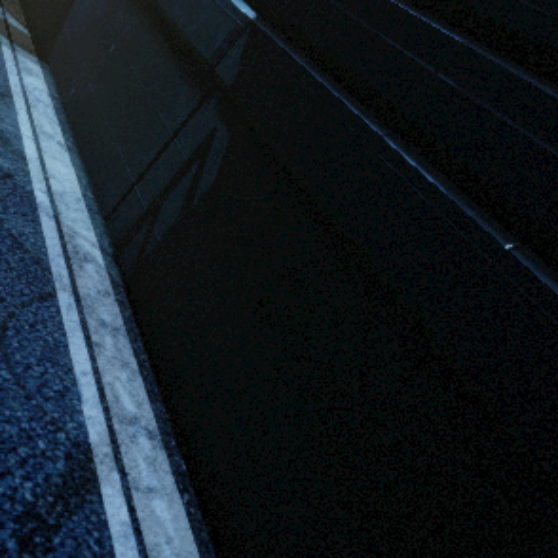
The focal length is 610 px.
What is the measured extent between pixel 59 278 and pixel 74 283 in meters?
0.16

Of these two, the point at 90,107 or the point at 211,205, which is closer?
the point at 211,205

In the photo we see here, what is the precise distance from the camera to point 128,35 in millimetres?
8983

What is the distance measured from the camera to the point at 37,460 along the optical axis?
4.22 meters

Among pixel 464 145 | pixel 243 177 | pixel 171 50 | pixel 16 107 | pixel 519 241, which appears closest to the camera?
pixel 519 241

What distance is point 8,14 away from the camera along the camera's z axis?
11679 millimetres

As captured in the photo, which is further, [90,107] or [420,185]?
[90,107]

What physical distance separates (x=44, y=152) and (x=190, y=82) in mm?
2201

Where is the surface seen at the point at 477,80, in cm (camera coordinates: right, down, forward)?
(143, -143, 415)

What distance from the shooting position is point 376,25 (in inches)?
199

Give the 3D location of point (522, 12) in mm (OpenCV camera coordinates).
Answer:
(1748, -1916, 4065)

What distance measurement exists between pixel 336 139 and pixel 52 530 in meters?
3.38

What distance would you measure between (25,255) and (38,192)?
140 cm

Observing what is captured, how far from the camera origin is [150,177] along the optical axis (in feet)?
23.4

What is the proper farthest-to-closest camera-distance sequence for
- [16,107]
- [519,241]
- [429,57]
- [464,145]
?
[16,107]
[429,57]
[464,145]
[519,241]

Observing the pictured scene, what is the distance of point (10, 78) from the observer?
9119 mm

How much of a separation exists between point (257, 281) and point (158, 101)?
3.51 meters

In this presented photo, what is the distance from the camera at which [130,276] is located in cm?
670

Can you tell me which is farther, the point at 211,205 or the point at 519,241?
the point at 211,205

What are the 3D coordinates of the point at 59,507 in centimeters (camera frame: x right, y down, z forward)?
(-135, 140, 407)

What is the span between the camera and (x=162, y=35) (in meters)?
8.22

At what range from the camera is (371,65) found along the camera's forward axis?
16.2 feet

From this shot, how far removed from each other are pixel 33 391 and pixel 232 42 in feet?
13.8
